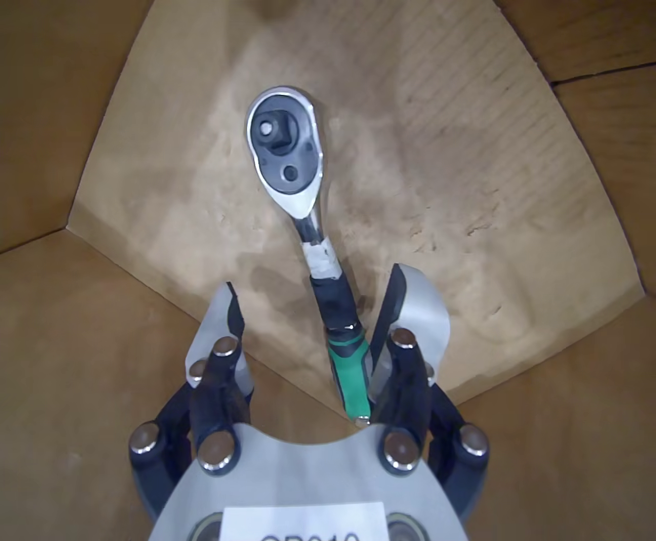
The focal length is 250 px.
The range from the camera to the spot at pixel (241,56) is 10.5 cm.
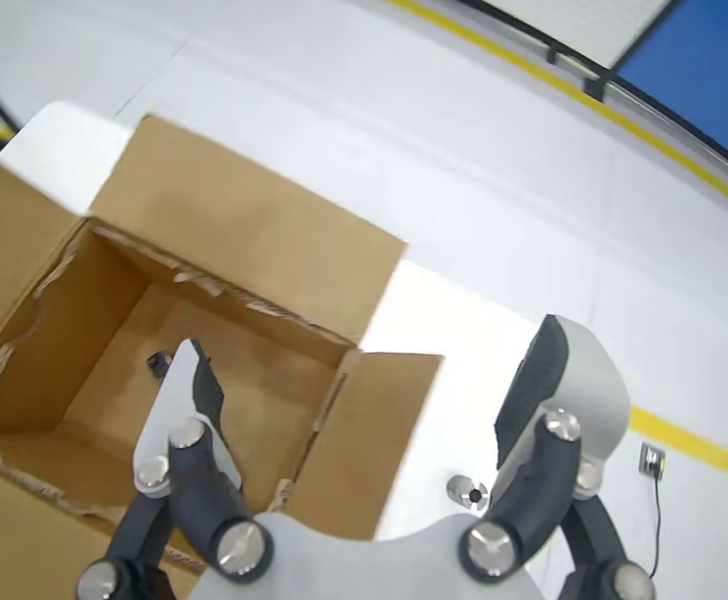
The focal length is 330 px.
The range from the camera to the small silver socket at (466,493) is 42.9 cm.
